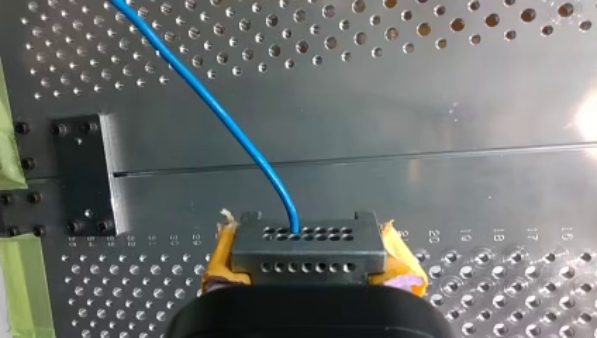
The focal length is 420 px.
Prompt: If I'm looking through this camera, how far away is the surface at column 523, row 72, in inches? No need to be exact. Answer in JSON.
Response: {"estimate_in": 10}

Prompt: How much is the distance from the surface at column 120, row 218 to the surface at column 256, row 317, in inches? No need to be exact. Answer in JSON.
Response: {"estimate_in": 12}

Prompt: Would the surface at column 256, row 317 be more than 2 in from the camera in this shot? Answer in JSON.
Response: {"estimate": true}

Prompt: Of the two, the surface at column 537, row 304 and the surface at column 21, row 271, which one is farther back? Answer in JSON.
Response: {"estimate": "surface at column 21, row 271"}

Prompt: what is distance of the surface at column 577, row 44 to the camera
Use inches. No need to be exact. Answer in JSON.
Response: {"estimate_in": 10}

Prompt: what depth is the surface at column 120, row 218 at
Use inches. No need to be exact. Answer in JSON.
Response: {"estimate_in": 14}

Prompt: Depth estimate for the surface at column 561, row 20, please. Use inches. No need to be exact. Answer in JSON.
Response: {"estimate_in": 10}

